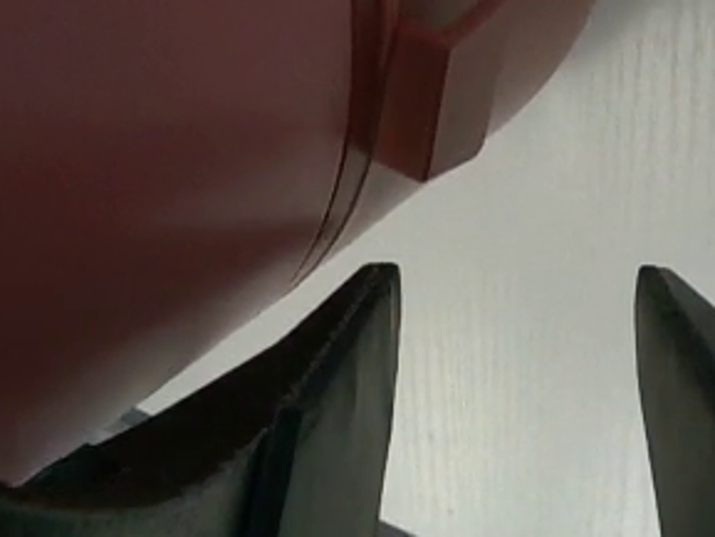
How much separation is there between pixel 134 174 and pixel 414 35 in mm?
42

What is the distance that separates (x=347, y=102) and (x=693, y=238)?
0.119 meters

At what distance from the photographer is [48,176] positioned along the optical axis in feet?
0.288

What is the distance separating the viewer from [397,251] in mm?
270

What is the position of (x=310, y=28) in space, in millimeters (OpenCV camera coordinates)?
(-5, -26, 107)

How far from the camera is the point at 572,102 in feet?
0.694

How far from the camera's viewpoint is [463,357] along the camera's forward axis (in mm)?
274

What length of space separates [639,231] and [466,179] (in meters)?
0.047

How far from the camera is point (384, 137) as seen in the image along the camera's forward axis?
0.426ft

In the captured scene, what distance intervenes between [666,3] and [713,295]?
0.225 feet

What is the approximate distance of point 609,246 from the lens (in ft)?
0.737

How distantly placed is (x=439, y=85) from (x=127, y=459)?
0.063 m

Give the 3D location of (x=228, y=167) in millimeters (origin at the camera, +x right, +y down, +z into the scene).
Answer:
(-13, -11, 105)

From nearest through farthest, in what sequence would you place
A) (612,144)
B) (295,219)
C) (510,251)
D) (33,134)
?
(33,134)
(295,219)
(612,144)
(510,251)

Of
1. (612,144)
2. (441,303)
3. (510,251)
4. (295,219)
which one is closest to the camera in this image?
(295,219)

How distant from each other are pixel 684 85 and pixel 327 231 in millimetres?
97

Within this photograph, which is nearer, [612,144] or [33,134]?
[33,134]

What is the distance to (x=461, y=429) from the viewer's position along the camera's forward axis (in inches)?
11.40

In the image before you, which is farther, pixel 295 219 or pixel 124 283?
pixel 295 219

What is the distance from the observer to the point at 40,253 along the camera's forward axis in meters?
0.091

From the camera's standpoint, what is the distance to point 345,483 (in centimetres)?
11.0

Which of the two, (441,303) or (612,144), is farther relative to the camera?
(441,303)

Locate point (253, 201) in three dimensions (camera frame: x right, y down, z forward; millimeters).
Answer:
(-11, -8, 112)
